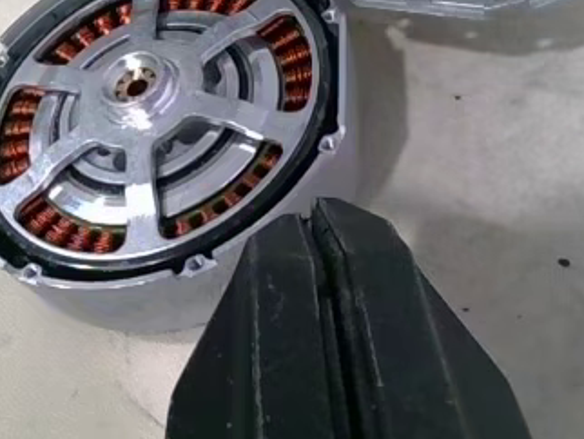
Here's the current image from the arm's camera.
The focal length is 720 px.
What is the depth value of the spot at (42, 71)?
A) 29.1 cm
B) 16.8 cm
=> B)
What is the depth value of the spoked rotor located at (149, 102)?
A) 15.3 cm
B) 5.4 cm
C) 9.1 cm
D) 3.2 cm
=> A)
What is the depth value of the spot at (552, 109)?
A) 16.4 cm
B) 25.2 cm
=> A)
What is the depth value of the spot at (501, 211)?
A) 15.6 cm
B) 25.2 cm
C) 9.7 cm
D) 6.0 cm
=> A)
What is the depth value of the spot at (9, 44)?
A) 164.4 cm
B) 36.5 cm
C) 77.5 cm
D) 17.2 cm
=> D)
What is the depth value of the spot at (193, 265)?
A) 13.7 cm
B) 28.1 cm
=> A)
